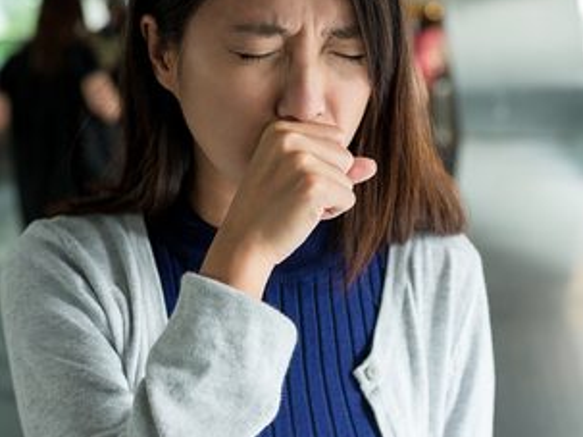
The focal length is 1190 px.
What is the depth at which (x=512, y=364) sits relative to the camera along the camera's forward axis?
19.3 ft

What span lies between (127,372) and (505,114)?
20.6 metres

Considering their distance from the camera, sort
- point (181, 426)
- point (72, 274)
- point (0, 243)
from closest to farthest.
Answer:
point (181, 426) < point (72, 274) < point (0, 243)

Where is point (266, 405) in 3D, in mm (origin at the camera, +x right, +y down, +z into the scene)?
(-27, 201, 1287)

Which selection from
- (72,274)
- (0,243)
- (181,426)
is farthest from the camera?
(0,243)

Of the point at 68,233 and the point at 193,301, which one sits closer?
the point at 193,301

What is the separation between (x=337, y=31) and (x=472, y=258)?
17.4 inches

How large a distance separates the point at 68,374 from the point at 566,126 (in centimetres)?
2088

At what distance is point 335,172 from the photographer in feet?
4.28

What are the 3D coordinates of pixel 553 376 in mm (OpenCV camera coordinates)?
(1278, 770, 5775)

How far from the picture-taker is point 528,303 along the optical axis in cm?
756

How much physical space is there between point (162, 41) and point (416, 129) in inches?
14.4

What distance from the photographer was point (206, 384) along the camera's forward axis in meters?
1.26

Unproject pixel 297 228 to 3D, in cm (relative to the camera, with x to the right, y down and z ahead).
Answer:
(1, 1, 128)

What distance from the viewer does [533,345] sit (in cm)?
640

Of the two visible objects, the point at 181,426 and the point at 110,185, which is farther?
the point at 110,185

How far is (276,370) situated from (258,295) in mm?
85

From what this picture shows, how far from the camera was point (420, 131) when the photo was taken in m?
1.65

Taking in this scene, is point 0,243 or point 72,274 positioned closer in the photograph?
point 72,274

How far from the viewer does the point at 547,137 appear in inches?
834

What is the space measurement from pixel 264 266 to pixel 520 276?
291 inches

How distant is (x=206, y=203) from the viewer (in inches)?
65.9

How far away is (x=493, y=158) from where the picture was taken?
1752 centimetres
